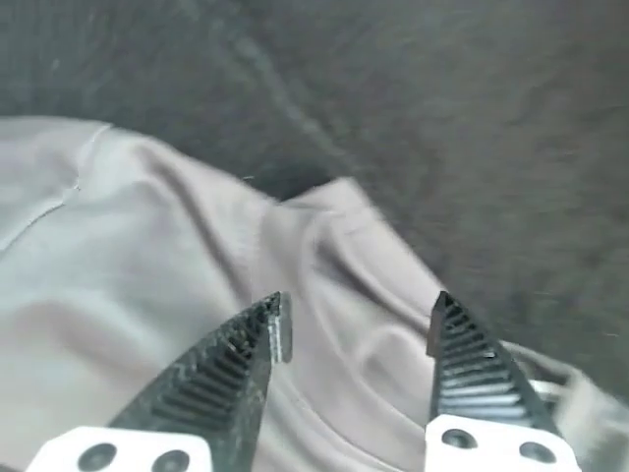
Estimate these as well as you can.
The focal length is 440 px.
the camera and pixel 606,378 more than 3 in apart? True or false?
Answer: True
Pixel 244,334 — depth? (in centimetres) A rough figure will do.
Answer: 10 cm
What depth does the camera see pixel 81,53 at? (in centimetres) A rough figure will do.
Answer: 17 cm
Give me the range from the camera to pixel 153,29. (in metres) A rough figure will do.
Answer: 0.16 m
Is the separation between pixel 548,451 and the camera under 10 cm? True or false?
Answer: True
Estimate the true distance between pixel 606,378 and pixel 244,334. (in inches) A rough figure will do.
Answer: 6 in
